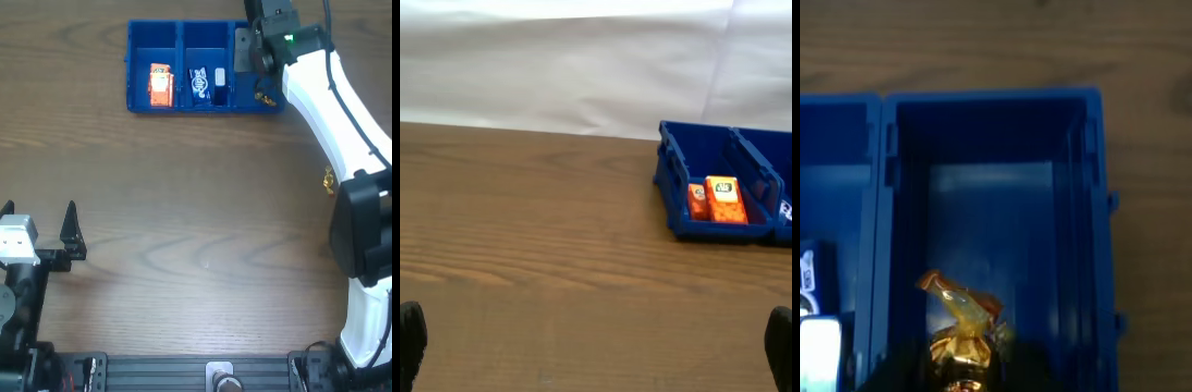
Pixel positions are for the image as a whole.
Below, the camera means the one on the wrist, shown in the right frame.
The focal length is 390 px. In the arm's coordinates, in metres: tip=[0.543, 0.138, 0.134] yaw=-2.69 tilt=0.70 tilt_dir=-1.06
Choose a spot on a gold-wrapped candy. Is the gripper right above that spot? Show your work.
Gold-wrapped candy: at (962, 356)
Where the gripper would land: (967, 338)
Offset right in the image ≈ 0.000 m
Offset up in the image ≈ -0.003 m
Image right, in the arm's axes = (cos(yaw), sin(yaw)) = (cos(-2.69), sin(-2.69)) = (-0.900, -0.436)
Image up, in the arm's axes = (-sin(yaw), cos(yaw)) = (0.436, -0.900)
Move = offset right × image right + offset up × image up = 0.000 × (-0.900, -0.436) + (-0.003) × (0.436, -0.900) = (-0.001, 0.003) m
Target = tip + move = (0.543, 0.138) + (-0.001, 0.003) = (0.542, 0.141) m
Distance to move = √((-0.001)² + 0.003²) = 0.003 m
Lined up (within 0.02 m)? 0.003 < 0.02, so yes
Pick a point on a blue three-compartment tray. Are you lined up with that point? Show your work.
Blue three-compartment tray: at (1099, 179)
Where the gripper would land: (967, 338)
Offset right in the image ≈ 0.053 m
Offset up in the image ≈ 0.062 m
Image right, in the arm's axes = (cos(yaw), sin(yaw)) = (cos(-2.69), sin(-2.69)) = (-0.900, -0.436)
Image up, in the arm's axes = (-sin(yaw), cos(yaw)) = (0.436, -0.900)
Move = offset right × image right + offset up × image up = 0.053 × (-0.900, -0.436) + 0.062 × (0.436, -0.900) = (-0.021, -0.079) m
Target = tip + move = (0.543, 0.138) + (-0.021, -0.079) = (0.522, 0.059) m
Distance to move = √((-0.021)² + (-0.079)²) = 0.082 m
Lined up (within 0.02 m)? 0.082 ≥ 0.02, so no
